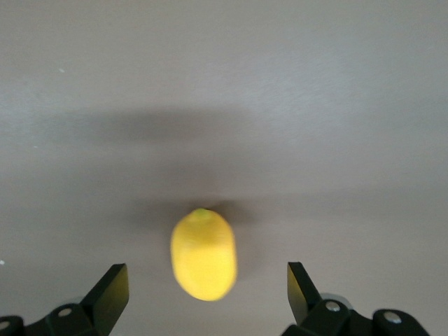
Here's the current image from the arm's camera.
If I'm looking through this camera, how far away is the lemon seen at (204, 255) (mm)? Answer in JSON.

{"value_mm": 233}

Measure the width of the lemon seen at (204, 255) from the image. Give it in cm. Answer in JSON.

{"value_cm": 5.9}

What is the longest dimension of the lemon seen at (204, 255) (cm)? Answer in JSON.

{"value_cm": 8.4}

